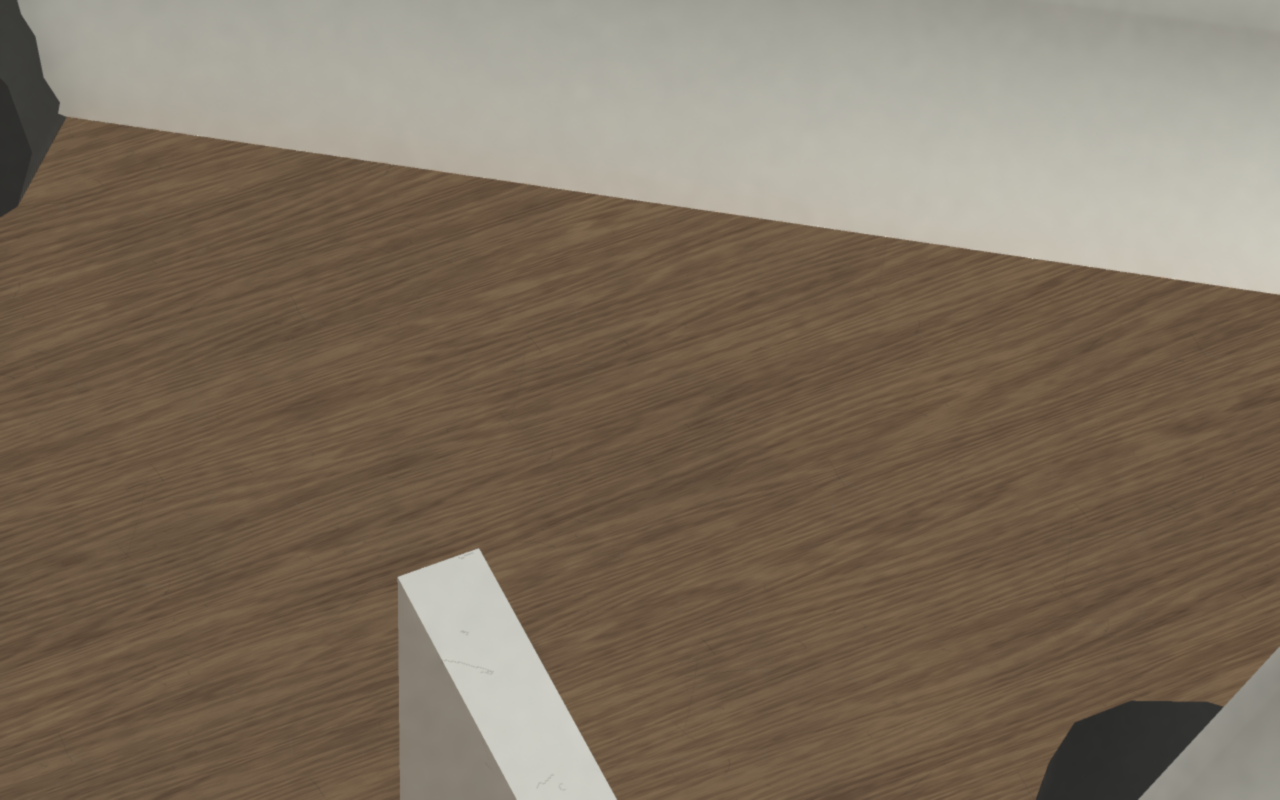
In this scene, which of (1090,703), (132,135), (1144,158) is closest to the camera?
(1144,158)

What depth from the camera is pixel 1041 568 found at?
7.692ft

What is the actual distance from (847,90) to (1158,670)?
131.8 cm

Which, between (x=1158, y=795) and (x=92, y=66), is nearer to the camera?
(x=92, y=66)

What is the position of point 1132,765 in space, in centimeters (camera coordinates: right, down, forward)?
(11.4, 8.5, 123.9)

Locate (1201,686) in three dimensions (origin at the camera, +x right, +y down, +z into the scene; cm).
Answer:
(24.2, 12.4, 230.8)

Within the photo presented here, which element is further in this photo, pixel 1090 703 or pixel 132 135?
pixel 132 135

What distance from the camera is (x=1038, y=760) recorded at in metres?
2.28

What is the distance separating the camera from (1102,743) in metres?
1.25

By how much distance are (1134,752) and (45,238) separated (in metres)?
1.27

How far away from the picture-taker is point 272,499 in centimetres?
235.6

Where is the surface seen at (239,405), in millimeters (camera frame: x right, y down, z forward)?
(-179, 2, 2387)

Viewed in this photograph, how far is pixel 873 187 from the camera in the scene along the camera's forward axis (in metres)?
1.03

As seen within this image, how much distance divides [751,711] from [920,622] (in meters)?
0.09

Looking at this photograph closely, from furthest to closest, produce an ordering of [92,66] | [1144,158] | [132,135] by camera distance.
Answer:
[132,135]
[92,66]
[1144,158]

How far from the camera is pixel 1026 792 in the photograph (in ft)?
7.45

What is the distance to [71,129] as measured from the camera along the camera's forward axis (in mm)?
2485

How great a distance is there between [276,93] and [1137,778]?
0.953ft

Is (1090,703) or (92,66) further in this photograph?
(1090,703)

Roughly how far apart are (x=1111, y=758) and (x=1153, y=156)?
278 mm

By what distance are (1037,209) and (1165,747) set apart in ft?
0.84

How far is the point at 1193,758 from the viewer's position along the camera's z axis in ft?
3.87

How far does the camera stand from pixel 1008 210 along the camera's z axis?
40.04 inches
